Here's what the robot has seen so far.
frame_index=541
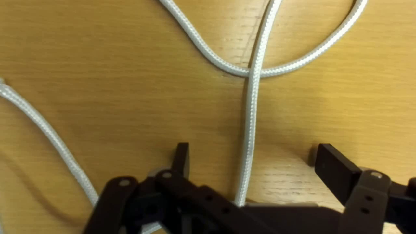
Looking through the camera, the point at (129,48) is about 15.6cm away.
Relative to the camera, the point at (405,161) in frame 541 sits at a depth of 16.5cm.
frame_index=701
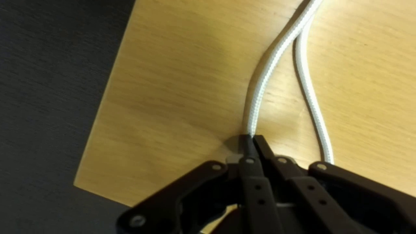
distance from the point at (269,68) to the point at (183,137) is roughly 7.8cm
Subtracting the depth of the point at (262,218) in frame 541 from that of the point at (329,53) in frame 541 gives 6.7cm.
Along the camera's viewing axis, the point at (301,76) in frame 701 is 16.7cm out.
